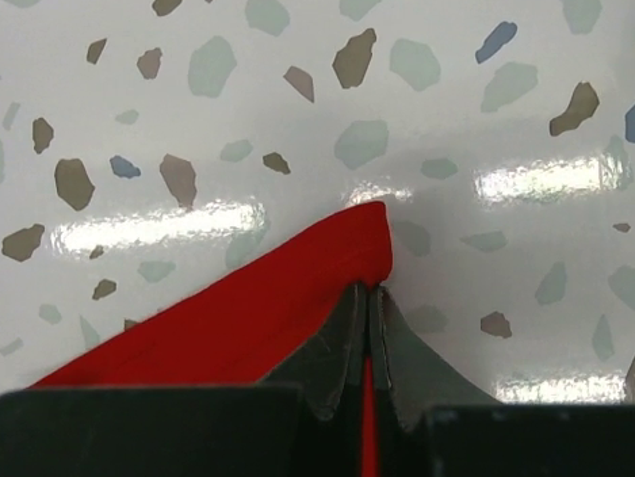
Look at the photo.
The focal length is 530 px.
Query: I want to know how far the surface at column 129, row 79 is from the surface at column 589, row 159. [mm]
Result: ~159mm.
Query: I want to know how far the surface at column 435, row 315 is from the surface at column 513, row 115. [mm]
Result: ~71mm.
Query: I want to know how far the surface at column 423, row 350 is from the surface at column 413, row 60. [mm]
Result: ~110mm.
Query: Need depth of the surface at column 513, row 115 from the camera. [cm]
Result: ~16.8cm.
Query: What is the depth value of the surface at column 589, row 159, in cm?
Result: ~16.4cm.
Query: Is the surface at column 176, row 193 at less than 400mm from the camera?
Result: Yes.
